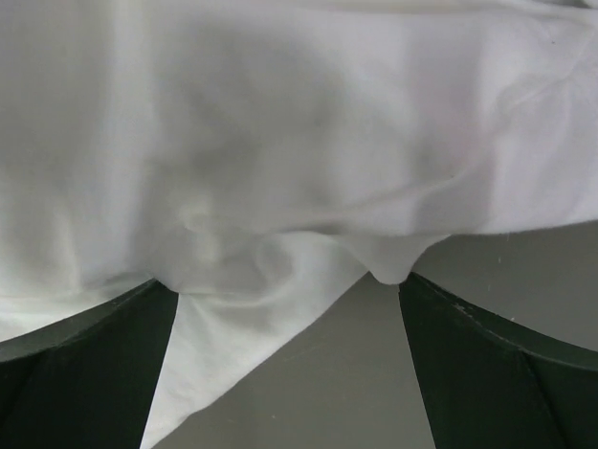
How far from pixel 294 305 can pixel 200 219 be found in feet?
0.169

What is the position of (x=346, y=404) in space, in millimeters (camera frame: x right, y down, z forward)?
(25, 93, 191)

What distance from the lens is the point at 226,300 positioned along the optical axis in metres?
0.144

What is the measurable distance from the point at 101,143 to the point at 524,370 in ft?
0.390

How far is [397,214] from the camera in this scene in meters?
0.115

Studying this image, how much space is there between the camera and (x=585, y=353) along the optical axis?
0.241 feet

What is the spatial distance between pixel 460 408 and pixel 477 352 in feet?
0.063

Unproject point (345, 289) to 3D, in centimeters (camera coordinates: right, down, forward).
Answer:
(1.9, 2.6, 15.0)

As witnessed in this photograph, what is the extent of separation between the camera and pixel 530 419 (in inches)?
2.68

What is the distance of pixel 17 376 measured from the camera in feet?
0.205

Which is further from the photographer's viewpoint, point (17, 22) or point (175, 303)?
point (175, 303)

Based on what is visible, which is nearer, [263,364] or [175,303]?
[175,303]

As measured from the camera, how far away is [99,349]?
8.9 centimetres

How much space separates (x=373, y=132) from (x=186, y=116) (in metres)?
0.054

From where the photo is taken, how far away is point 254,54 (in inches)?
3.98

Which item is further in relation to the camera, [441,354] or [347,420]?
[347,420]

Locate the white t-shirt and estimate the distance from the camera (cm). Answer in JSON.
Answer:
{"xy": [277, 121], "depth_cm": 10.9}

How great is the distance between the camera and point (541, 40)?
102mm
